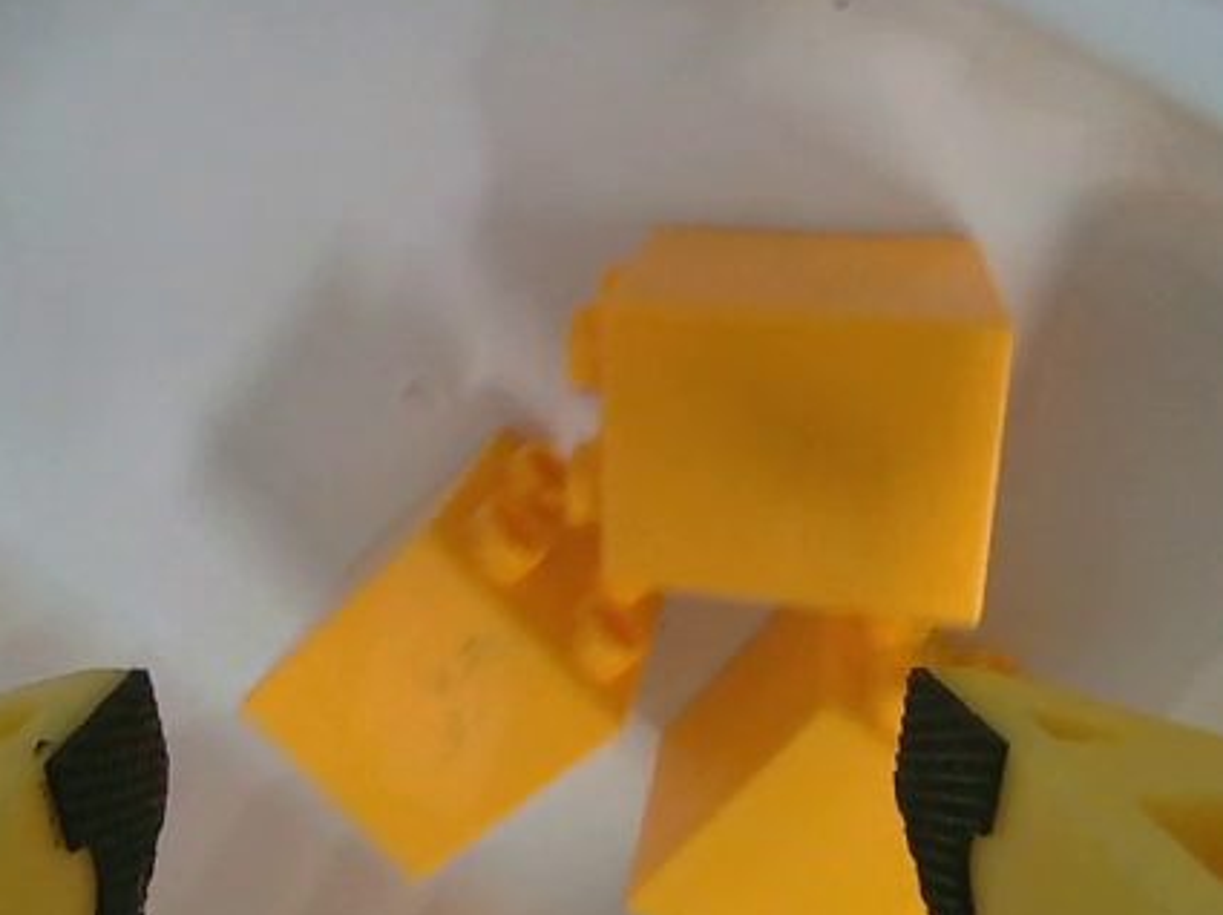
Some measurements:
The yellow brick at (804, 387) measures 3.8 cm across.
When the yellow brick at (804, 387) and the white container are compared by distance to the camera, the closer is the yellow brick.
